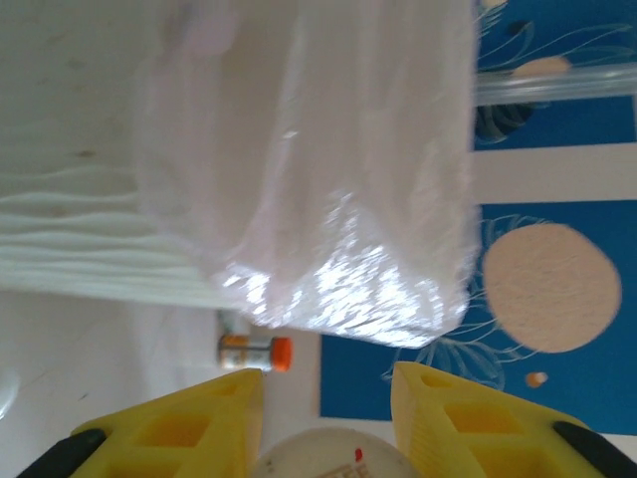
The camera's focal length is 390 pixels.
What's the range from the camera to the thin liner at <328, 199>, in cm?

12.7 cm

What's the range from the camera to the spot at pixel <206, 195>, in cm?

12.3 cm

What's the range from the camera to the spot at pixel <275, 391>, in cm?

77.6 cm

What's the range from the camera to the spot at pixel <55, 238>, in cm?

18.6 cm

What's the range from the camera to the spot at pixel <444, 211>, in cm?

12.9 cm

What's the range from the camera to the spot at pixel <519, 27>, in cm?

63.9 cm

